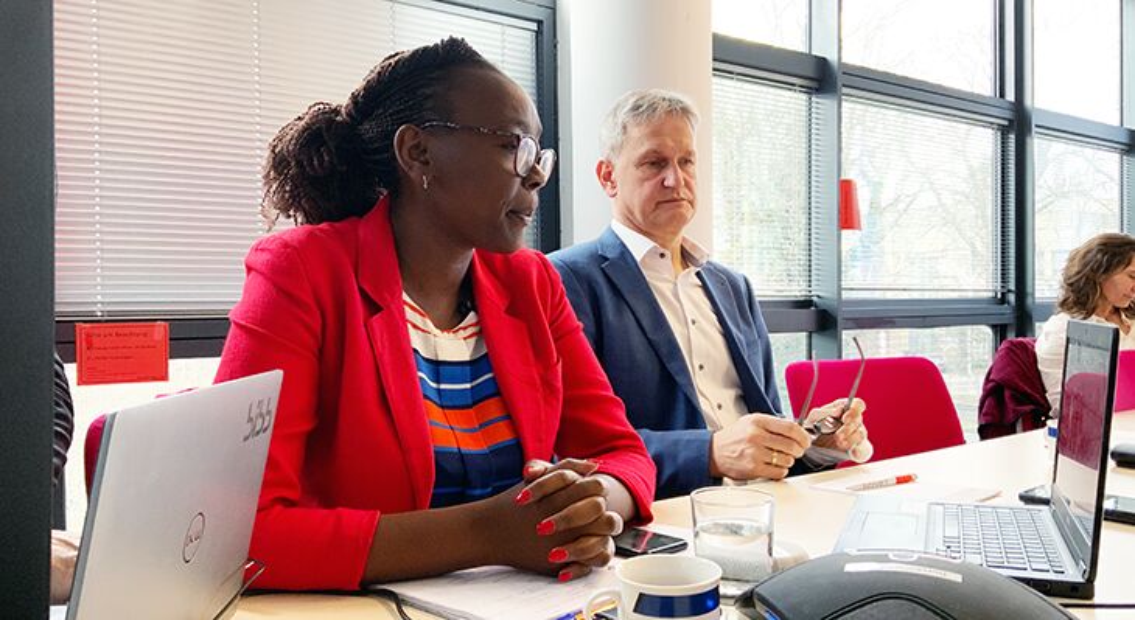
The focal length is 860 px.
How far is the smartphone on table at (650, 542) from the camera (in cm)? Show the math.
Edges: (614, 547), (686, 540)
True size across the view ≈ 9.9 cm
Size in pixels = √((686 - 614)² + (547 - 540)²) = 72 px
Depth = focal length · true size / size in pixels = 860 · 9.9 / 72 = 118.2 cm
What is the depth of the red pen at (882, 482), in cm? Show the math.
Edges: (848, 489), (917, 477)
True size across the view ≈ 13.5 cm
Size in pixels = √((917 - 848)² + (489 - 477)²) = 70 px
Depth = focal length · true size / size in pixels = 860 · 13.5 / 70 = 165.9 cm
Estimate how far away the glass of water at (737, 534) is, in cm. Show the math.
Edges: (724, 486), (724, 596)
True size across the view ≈ 13.5 cm
Size in pixels = 596 - 486 = 110 px
Depth = focal length · true size / size in pixels = 860 · 13.5 / 110 = 105.5 cm
